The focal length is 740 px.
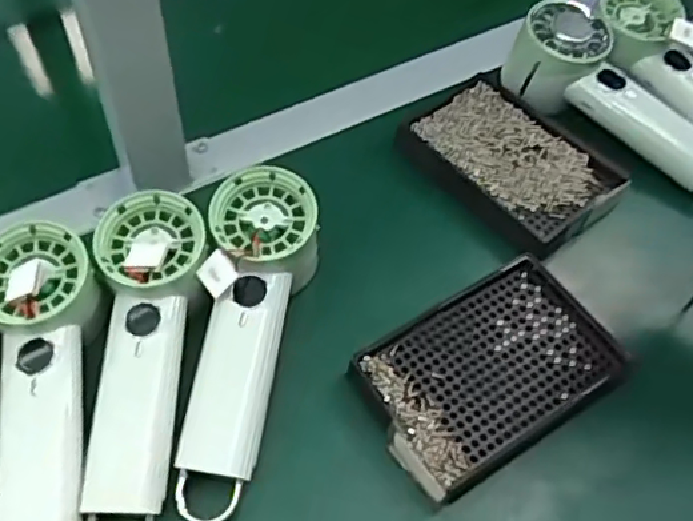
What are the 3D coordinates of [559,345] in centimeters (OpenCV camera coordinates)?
(12.4, 4.9, 44.7)

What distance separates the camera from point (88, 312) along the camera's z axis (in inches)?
16.92

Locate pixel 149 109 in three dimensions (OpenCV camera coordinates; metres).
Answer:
(-0.123, -0.094, 0.451)

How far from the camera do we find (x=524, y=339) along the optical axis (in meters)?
0.449

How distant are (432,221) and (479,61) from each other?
0.191m

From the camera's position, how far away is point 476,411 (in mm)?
424

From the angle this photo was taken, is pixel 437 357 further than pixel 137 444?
Yes

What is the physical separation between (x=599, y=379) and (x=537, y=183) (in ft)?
0.464

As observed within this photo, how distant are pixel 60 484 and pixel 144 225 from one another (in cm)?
14.9

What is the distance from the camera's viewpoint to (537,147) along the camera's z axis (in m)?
0.526

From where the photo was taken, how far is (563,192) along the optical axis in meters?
0.505

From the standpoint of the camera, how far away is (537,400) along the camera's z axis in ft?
1.408

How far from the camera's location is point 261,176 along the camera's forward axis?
450 mm

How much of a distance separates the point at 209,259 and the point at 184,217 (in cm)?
3.6

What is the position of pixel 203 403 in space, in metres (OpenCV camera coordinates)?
(-0.077, 0.076, 0.401)

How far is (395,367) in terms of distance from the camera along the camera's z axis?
1.424 ft

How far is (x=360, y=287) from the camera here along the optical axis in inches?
19.14

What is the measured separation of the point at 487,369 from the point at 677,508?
0.434 feet

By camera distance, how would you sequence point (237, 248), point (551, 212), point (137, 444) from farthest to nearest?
point (551, 212) > point (237, 248) > point (137, 444)

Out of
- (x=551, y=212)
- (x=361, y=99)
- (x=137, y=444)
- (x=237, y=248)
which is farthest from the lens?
(x=361, y=99)

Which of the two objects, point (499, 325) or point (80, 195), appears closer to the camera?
point (499, 325)

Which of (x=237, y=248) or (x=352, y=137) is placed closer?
(x=237, y=248)

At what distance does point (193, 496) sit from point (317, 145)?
0.859 ft
